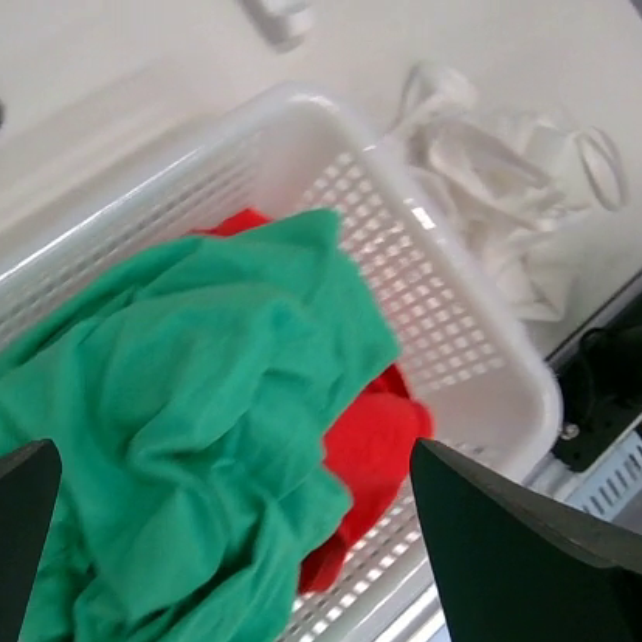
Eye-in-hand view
Input: Suppose a robot must pull the green cloth at (x=189, y=383), not push it, so it ends up further off-centre in the image. Which side of the green cloth at (x=189, y=383) should the gripper hold, right or left?
Output: left
Input: Which side of the green cloth at (x=189, y=383) would you tap to send it away from the middle of the picture, left or right?
Output: right
